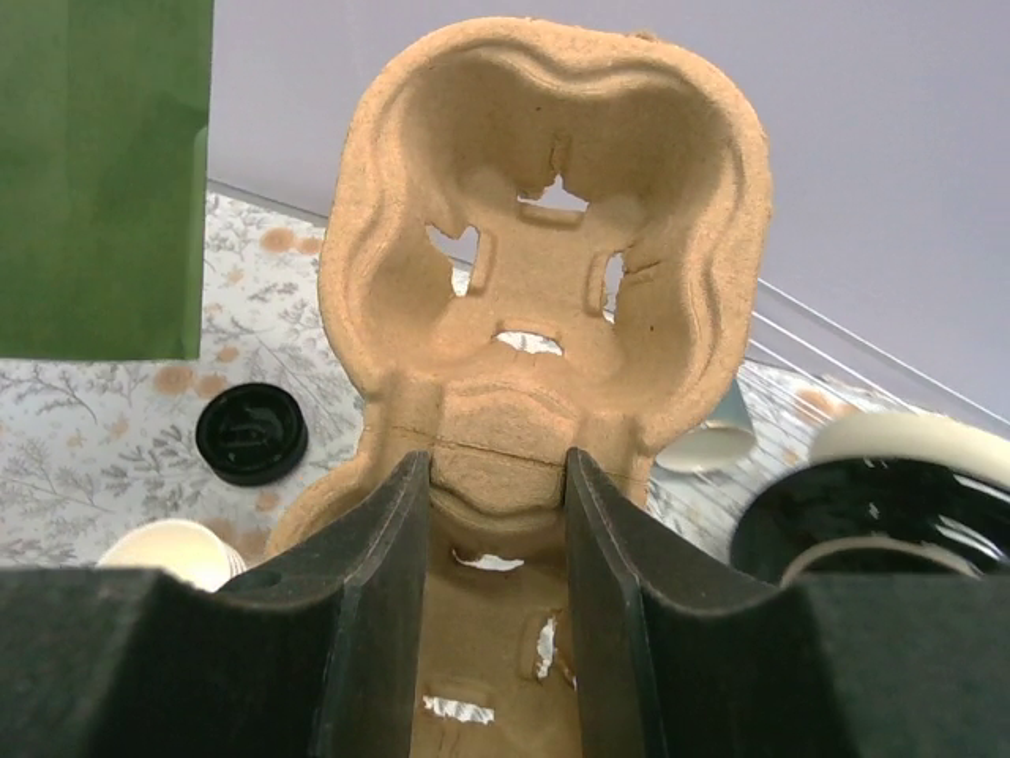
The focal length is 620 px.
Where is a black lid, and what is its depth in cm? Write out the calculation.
Position in the image: (250, 430)
Edges: (206, 457), (299, 411)
Apparent size = sqrt((299 - 206)^2 + (457 - 411)^2) = 104 px
Real size: about 8.6 cm
Depth = focal length * real size / apparent size = 620 * 8.6 / 104 = 51.3 cm
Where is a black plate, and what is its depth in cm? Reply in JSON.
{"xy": [917, 504], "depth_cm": 38.0}
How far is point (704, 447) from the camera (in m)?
0.51
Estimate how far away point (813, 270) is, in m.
0.55
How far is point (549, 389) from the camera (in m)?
0.15
